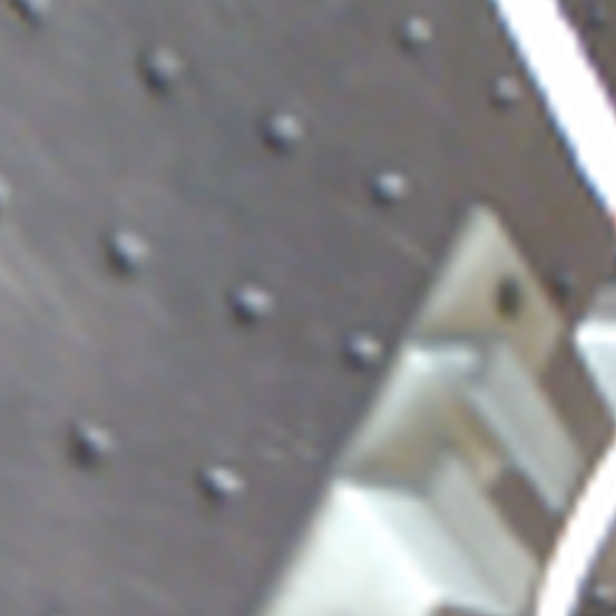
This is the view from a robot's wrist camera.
In this image, the depth of the point at (513, 581) is roughly 19.0 centimetres.
In this image, the depth of the point at (73, 366) is roughly 17.2 centimetres.
In this image, the depth of the point at (73, 601) is roughly 17.0 centimetres.
In this image, the depth of the point at (611, 523) is roughly 23.2 centimetres.
In this image, the depth of the point at (405, 542) is roughly 19.3 centimetres.
